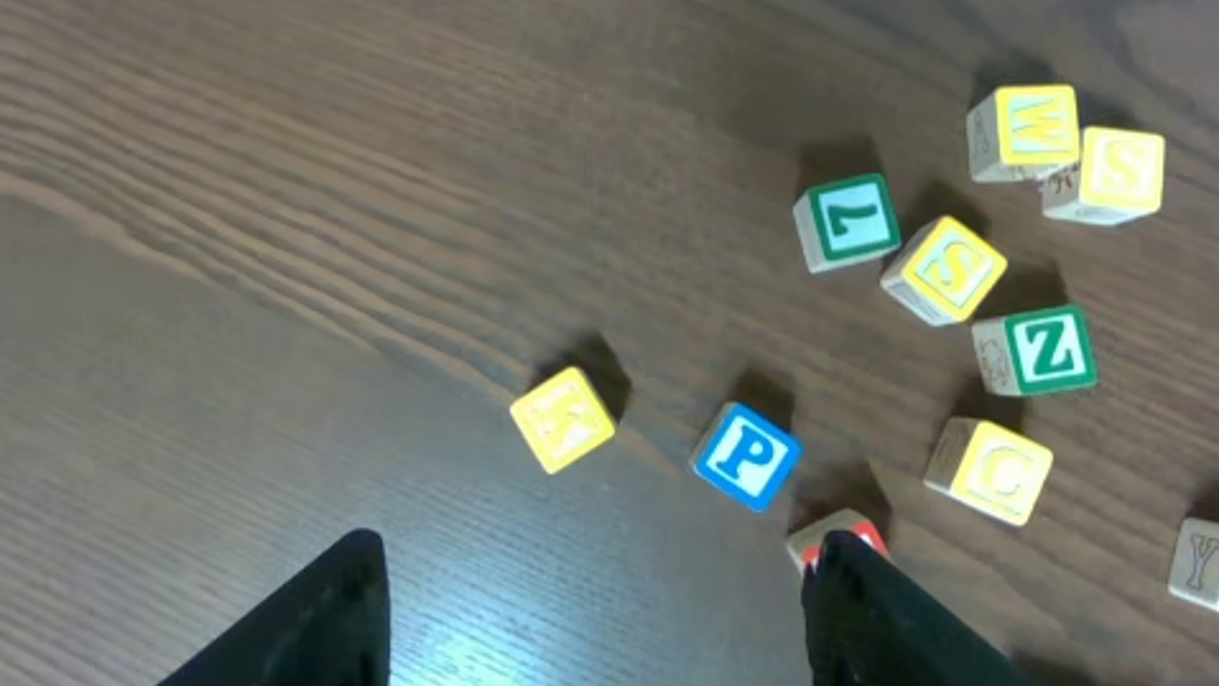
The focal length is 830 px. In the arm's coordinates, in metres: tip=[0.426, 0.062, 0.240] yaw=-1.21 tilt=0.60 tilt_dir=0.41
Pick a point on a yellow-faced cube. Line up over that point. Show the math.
Yellow-faced cube: pixel (564, 422)
Spot straight below the gripper: (606, 455)
Gap right in the picture ≈ -0.015 m
Gap up in the picture ≈ 0.014 m
Picture right, in the arm's axes = (cos(yaw), sin(yaw)) = (cos(-1.21), sin(-1.21)) = (0.353, -0.936)
Picture up, in the arm's axes = (-sin(yaw), cos(yaw)) = (0.936, 0.353)
Move = gap right * picture right + gap up * picture up = -0.015 * (0.353, -0.936) + 0.014 * (0.936, 0.353) = (0.008, 0.019) m
New position = tip + move = (0.426, 0.062) + (0.008, 0.019) = (0.434, 0.081) m
Distance to move = sqrt(0.008^2 + 0.019^2) = 0.021 m
Lined up before the move (within 0.02 m)? 0.021 >= 0.02, so no
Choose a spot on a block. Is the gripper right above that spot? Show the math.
Block: pixel (944, 274)
Spot straight below the gripper: (606, 455)
Gap right in the picture ≈ 0.128 m
Gap up in the picture ≈ 0.070 m
Picture right, in the arm's axes = (cos(yaw), sin(yaw)) = (cos(-1.21), sin(-1.21)) = (0.353, -0.936)
Picture up, in the arm's axes = (-sin(yaw), cos(yaw)) = (0.936, 0.353)
Move = gap right * picture right + gap up * picture up = 0.128 * (0.353, -0.936) + 0.070 * (0.936, 0.353) = (0.111, -0.095) m
New position = tip + move = (0.426, 0.062) + (0.111, -0.095) = (0.537, -0.033) m
Distance to move = sqrt(0.111^2 + (-0.095)^2) = 0.146 m
Lined up (within 0.02 m)? 0.146 >= 0.02, so no
